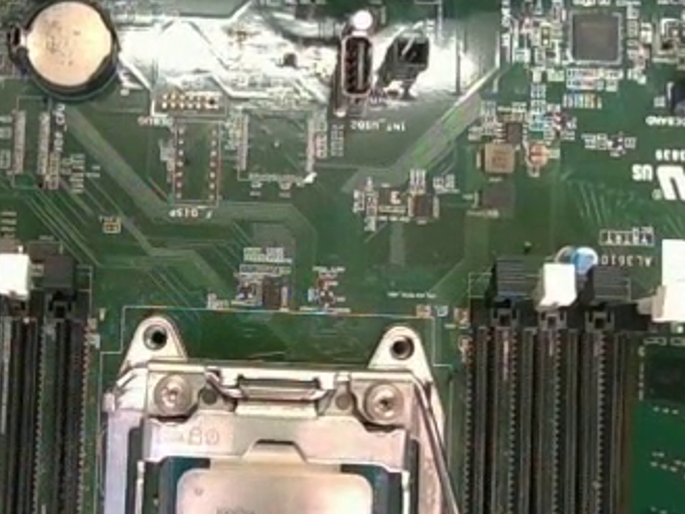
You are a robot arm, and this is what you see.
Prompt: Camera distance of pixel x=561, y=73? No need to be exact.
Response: 20 centimetres.

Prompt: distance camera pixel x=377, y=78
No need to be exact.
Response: 20 centimetres.

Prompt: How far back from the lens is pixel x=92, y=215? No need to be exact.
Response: 19 centimetres.

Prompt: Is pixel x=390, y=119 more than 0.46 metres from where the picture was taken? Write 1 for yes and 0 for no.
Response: 0

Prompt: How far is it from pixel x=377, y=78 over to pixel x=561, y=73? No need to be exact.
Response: 4 centimetres.

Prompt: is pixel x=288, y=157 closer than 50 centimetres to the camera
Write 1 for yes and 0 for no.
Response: 1

